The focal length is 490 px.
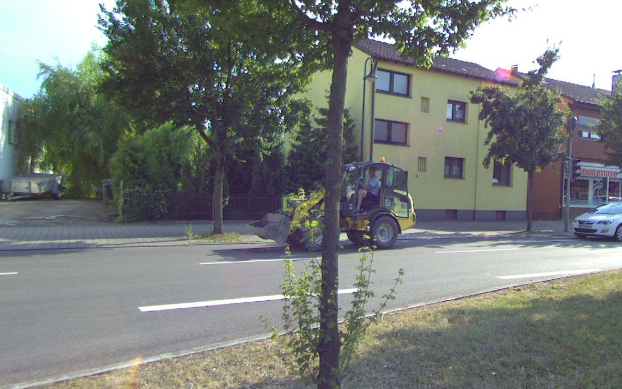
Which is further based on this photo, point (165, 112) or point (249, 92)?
point (249, 92)

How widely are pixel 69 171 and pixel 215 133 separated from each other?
14.3 m

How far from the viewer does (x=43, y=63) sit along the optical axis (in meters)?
26.1

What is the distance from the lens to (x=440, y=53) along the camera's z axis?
3.15 meters

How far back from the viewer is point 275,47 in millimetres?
3119

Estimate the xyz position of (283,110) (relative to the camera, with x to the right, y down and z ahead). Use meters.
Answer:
(-0.81, -2.52, 15.41)

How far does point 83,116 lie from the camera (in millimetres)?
24669

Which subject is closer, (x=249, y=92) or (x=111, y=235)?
(x=111, y=235)

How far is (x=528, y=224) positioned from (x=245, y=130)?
47.2ft

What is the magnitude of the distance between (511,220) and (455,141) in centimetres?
471

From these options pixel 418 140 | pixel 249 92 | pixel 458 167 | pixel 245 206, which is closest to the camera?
pixel 249 92

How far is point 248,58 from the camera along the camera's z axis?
384 centimetres

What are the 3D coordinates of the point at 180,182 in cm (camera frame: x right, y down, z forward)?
(-486, -42, 1893)

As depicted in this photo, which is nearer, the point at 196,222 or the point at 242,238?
the point at 242,238

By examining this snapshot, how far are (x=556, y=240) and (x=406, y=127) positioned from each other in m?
9.26

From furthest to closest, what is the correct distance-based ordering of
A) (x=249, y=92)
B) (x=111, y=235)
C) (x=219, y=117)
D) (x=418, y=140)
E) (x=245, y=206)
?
(x=418, y=140)
(x=245, y=206)
(x=249, y=92)
(x=219, y=117)
(x=111, y=235)

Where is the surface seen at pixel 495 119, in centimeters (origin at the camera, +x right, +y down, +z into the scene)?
(726, -282, 1862)

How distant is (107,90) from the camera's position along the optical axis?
44.8 ft

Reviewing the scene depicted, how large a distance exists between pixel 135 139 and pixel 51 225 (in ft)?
27.6

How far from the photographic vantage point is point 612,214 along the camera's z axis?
17.5m

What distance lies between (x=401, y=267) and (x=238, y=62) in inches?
259

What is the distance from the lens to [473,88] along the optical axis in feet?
66.6

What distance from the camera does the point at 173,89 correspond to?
45.6 ft
